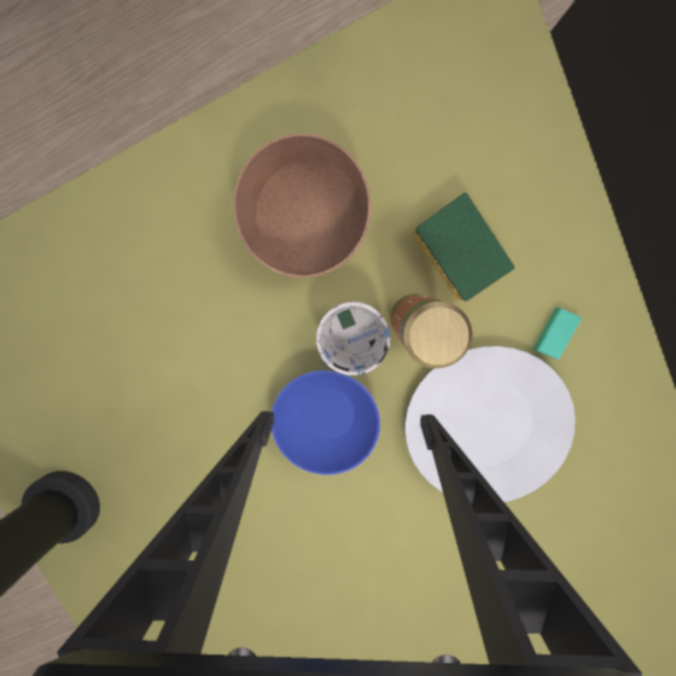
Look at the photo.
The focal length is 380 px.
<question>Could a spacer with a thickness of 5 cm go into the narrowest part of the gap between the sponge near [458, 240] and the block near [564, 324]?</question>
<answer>yes</answer>
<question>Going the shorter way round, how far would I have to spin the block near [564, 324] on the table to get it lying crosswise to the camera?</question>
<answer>67 deg</answer>
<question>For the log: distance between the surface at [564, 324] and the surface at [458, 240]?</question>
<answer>15 cm</answer>
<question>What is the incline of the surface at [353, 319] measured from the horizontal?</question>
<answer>0 deg</answer>
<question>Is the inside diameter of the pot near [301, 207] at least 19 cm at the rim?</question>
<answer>no</answer>
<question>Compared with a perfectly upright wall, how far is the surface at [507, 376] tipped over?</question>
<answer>68 deg</answer>
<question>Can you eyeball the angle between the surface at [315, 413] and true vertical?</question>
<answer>90 deg</answer>
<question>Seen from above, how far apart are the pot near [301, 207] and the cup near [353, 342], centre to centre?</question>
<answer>13 cm</answer>
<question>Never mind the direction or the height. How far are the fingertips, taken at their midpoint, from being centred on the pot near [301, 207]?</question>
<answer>13 cm</answer>
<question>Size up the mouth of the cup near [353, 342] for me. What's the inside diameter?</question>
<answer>7 cm</answer>
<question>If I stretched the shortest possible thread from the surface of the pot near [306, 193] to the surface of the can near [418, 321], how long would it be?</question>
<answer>7 cm</answer>
